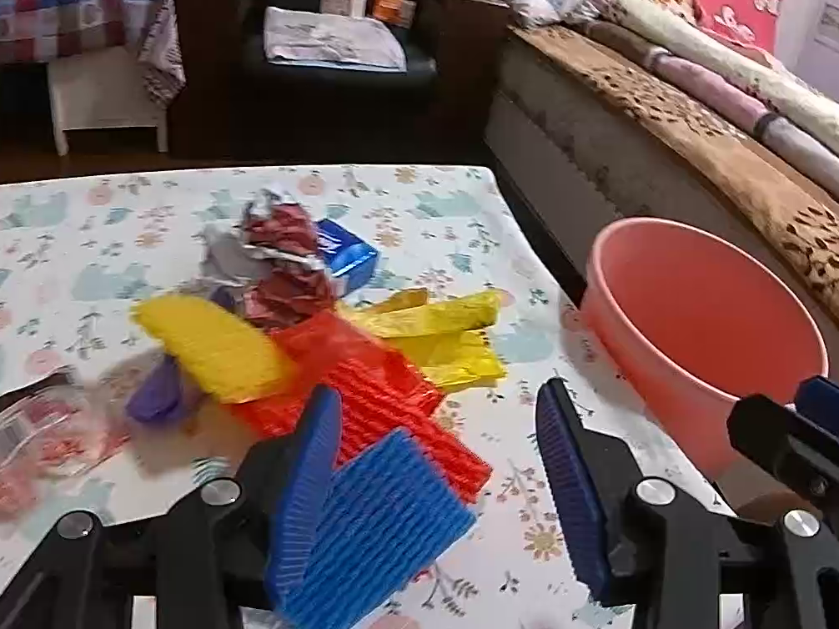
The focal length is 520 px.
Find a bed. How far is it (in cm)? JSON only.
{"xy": [729, 114], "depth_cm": 92.4}
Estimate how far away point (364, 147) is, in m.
1.423
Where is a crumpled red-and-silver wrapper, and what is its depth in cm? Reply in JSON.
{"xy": [287, 248], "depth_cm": 27.0}
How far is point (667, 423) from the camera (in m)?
0.298
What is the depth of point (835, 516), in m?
0.086
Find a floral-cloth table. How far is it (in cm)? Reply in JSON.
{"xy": [20, 248], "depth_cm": 29.1}
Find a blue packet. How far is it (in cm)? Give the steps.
Pixel: (345, 252)
Endpoints: (334, 221), (364, 286)
Span in the image = √((364 - 334)² + (286 - 221)²) = 72 px
Actual span ≈ 4.9 cm
Distance from the camera = focal length · actual span / span in the image = 520 · 4.9 / 72 = 35.4 cm
